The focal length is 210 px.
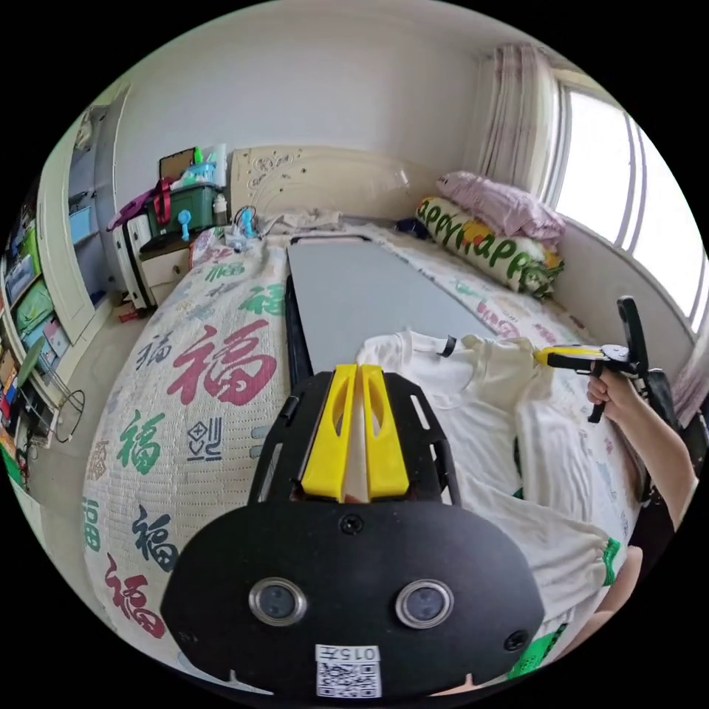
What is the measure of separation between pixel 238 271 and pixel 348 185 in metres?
1.951

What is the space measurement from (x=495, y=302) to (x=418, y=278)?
1.785ft

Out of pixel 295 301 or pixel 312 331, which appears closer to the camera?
pixel 312 331

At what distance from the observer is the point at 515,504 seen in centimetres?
29.8

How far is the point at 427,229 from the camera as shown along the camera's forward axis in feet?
6.644

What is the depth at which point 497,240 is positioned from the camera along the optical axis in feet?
4.253

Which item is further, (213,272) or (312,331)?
(213,272)

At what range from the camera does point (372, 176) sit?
1.932 metres

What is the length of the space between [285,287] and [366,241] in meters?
1.024

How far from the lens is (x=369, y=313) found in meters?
0.723

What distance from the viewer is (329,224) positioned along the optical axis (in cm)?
180.0

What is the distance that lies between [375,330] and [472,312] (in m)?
0.536

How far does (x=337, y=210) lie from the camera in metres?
2.115

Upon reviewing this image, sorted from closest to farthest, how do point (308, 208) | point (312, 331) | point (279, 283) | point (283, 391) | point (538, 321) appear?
point (283, 391) < point (312, 331) < point (279, 283) < point (538, 321) < point (308, 208)

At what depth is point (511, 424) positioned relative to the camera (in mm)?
440

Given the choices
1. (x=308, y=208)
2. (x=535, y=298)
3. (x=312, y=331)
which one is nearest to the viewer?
(x=312, y=331)

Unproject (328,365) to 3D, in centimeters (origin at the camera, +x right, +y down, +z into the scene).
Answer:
(-7.2, 0.9, 52.3)

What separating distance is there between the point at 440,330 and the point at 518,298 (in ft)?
3.911

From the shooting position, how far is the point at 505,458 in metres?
0.376

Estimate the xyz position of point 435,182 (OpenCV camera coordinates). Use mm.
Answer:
(1064, -2421, 2046)

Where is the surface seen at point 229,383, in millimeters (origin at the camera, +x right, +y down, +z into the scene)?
(-330, 57, 477)

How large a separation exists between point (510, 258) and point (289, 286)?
63.13 inches

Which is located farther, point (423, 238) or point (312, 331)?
point (423, 238)
